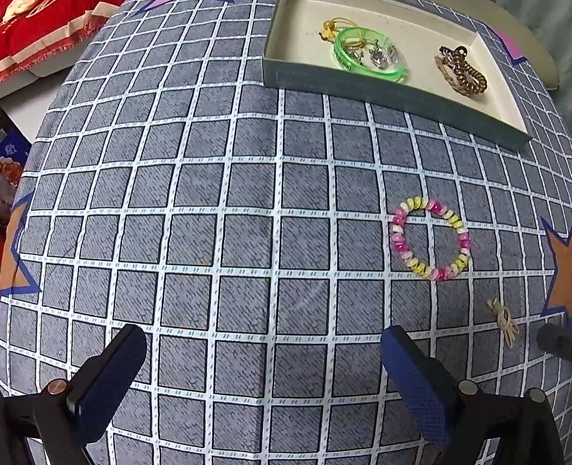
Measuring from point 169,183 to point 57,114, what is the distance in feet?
0.631

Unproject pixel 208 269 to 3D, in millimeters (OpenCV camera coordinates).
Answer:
(-52, 25, 183)

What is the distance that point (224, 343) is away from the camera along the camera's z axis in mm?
169

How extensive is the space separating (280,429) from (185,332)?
0.302 feet

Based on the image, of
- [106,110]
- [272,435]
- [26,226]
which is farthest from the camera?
[106,110]

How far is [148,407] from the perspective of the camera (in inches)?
5.96

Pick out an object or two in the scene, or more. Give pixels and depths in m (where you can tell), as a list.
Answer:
- green bangle [367,54]
- shallow tray [392,104]: 0.228 m
- grey checked cloth [241,225]: 0.192 m

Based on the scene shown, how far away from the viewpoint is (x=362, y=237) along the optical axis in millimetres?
195

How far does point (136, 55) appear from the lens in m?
0.250

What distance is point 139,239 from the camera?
0.186 meters

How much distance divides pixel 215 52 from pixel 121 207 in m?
0.189

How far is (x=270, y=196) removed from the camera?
20.2 cm

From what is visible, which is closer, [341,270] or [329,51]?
[341,270]

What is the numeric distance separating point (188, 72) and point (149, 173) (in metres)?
0.118

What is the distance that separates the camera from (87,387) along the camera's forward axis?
0.057 m

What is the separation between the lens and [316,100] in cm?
23.1

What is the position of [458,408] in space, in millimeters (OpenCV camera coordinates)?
(50, 49, 58)

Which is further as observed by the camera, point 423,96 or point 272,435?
point 423,96
